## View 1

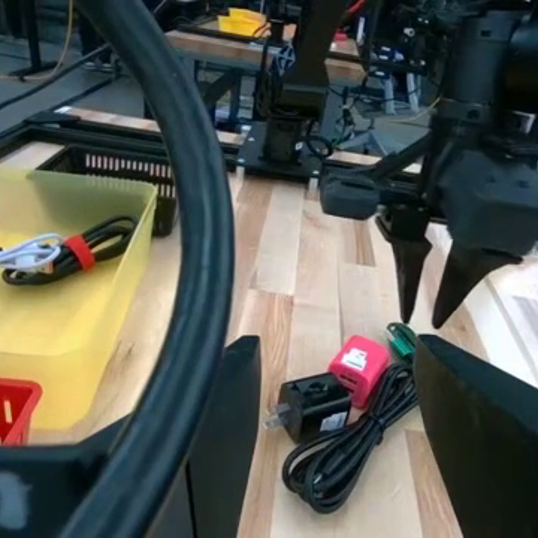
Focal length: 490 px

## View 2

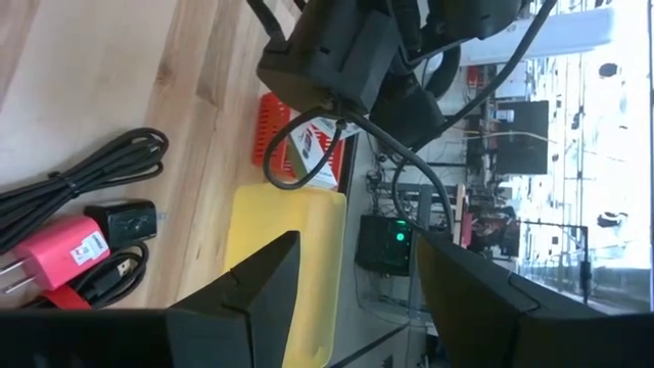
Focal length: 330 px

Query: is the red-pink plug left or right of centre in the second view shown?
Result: left
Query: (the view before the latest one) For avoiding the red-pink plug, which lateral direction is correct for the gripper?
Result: left
